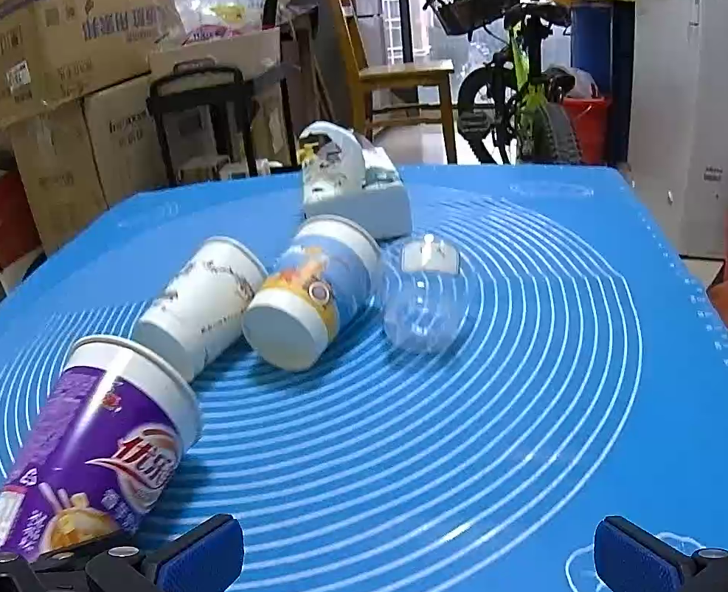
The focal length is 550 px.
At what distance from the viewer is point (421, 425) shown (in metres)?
0.277

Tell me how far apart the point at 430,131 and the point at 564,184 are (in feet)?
7.598

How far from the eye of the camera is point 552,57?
87.31 inches

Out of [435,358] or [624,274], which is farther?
[624,274]

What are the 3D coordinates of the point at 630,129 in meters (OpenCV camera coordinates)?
(0.925, -0.635, 1.759)

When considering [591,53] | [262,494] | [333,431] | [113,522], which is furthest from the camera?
[591,53]

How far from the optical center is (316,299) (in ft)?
1.048

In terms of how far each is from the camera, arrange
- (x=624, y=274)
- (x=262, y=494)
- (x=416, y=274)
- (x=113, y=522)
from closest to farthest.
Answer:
(x=113, y=522), (x=262, y=494), (x=416, y=274), (x=624, y=274)

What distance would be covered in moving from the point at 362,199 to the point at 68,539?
0.354 meters

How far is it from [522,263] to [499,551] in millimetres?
265

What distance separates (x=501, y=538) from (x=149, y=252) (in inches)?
18.64

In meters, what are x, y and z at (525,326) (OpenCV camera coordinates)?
(0.104, 0.018, 0.346)

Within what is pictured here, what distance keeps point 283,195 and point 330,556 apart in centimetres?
48.9

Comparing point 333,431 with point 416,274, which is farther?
point 416,274

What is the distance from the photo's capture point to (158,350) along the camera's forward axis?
323mm

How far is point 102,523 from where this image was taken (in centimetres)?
19.2

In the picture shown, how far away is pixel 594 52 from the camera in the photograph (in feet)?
6.238

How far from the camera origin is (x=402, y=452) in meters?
0.263

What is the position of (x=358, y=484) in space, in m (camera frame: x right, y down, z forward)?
(-0.003, 0.088, 0.248)

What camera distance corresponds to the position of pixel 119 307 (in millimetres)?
454

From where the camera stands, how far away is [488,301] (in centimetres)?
37.9

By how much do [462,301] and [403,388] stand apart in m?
0.063

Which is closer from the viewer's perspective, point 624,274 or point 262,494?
point 262,494
